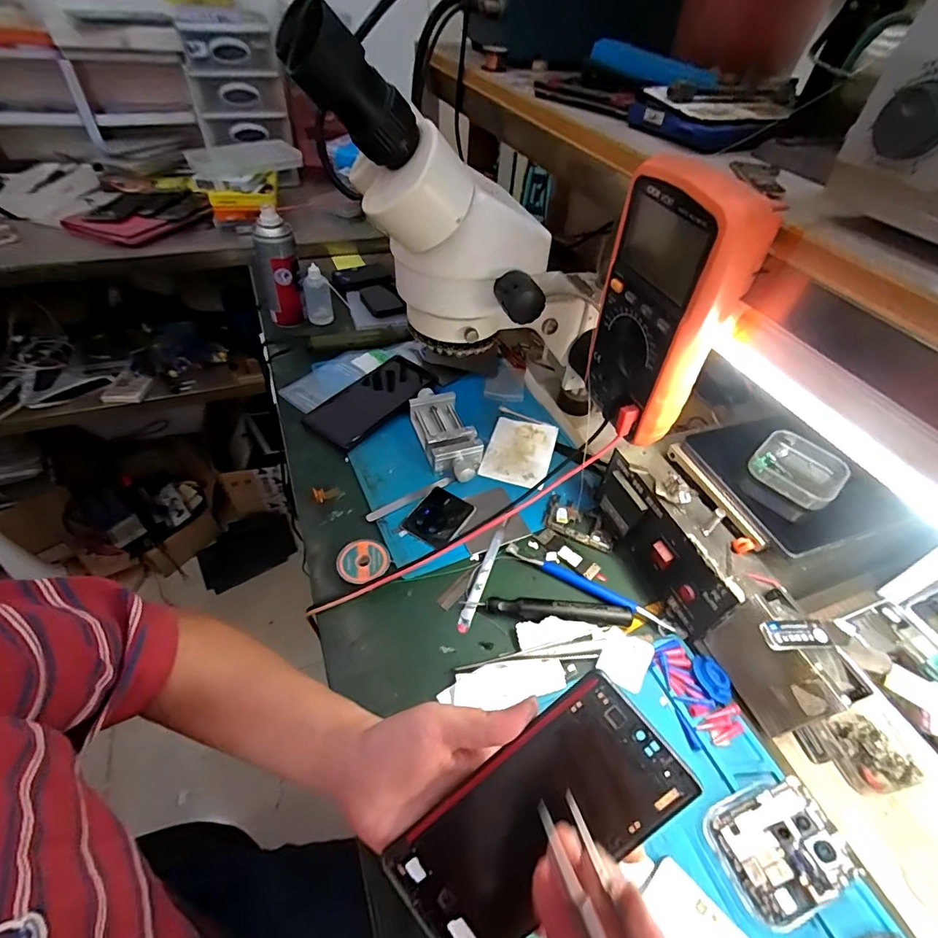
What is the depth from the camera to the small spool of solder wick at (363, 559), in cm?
42.9
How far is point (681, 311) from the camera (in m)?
0.298
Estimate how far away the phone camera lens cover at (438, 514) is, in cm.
47.2
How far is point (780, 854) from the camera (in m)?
0.284
